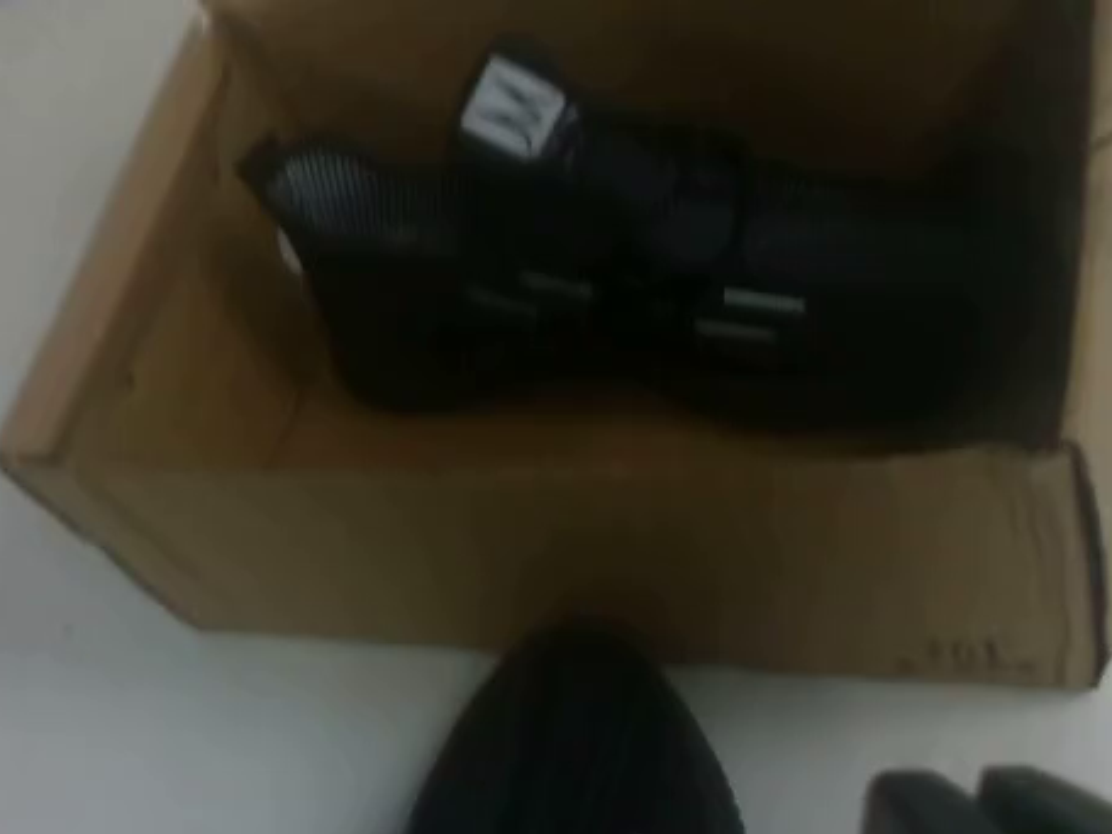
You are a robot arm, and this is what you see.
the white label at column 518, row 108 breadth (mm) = 29
